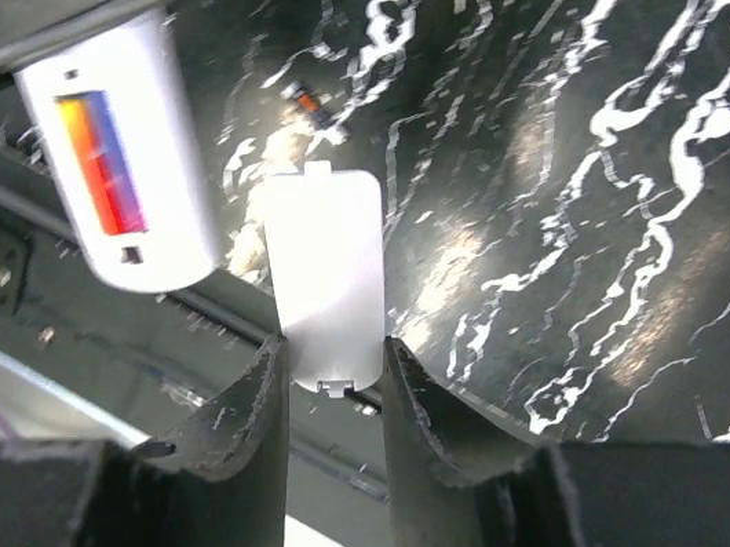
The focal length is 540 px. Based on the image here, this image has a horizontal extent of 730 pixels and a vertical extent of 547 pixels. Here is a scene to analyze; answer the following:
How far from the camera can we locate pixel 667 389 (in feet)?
1.036

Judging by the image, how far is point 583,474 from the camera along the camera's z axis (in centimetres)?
3.4

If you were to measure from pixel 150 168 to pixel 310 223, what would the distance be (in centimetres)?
6.6

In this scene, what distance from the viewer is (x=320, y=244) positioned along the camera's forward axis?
0.416 ft

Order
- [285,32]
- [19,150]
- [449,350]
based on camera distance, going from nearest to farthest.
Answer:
1. [285,32]
2. [449,350]
3. [19,150]

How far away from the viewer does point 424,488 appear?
0.067m

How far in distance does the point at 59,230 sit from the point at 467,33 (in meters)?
0.302

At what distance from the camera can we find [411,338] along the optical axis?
34.1 cm

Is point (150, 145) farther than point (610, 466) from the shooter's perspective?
Yes

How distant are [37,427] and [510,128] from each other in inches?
17.07

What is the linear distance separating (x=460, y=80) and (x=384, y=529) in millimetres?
308

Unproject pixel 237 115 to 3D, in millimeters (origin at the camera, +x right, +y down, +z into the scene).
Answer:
(-76, -95, 321)

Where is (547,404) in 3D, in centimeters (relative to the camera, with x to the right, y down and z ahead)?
(11.3, 8.1, 33.5)

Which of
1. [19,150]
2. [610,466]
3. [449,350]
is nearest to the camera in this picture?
[610,466]

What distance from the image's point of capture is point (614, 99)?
27.6cm

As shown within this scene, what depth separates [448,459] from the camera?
2.74 inches

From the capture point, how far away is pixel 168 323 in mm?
377

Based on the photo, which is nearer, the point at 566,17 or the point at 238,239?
the point at 566,17

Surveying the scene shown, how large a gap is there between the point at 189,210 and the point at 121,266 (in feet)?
0.099

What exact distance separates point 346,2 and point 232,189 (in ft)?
0.417

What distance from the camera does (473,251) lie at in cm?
31.5

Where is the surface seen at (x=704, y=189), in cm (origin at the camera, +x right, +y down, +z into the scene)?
(17.3, -4.3, 28.0)
